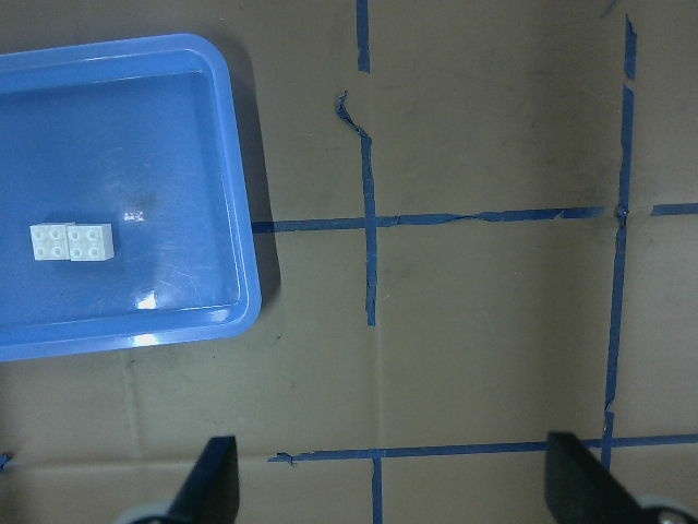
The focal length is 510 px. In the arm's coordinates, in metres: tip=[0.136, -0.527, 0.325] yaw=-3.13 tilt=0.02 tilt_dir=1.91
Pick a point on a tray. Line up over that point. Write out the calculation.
Tray: pixel (108, 131)
Going straight down, the gripper lands at: (362, 278)
Error right in the picture: about -0.228 m
Error up in the picture: about 0.142 m
Picture right, in the arm's axes = (cos(yaw), sin(yaw)) = (cos(-3.13), sin(-3.13)) = (-1.000, -0.012)
Picture up, in the arm's axes = (-sin(yaw), cos(yaw)) = (0.012, -1.000)
Move = error right * picture right + error up * picture up = -0.228 * (-1.000, -0.012) + 0.142 * (0.012, -1.000) = (0.230, -0.139) m
New position = tip + move = (0.136, -0.527) + (0.230, -0.139) = (0.366, -0.666) m
Distance to move = sqrt(0.230^2 + (-0.139)^2) = 0.269 m
Lined up before moving (within 0.02 m)? 0.269 >= 0.02, so no
